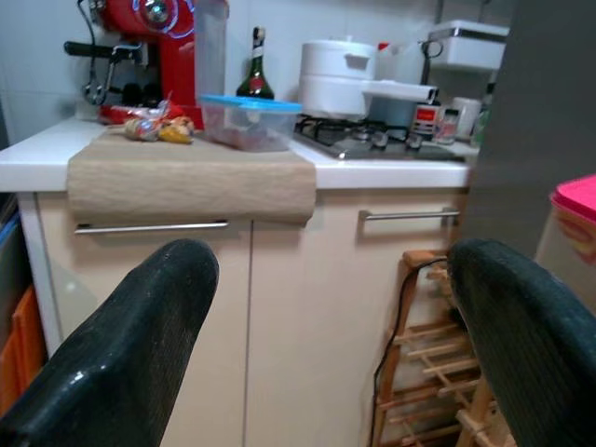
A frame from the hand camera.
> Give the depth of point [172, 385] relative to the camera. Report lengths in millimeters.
77 millimeters.
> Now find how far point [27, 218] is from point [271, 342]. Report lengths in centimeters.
44.1 centimeters.
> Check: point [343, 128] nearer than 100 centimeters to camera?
Yes.
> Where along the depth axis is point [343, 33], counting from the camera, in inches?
44.0 inches.
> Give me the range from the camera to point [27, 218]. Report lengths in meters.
0.489 meters.
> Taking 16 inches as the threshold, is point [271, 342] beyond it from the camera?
Yes.
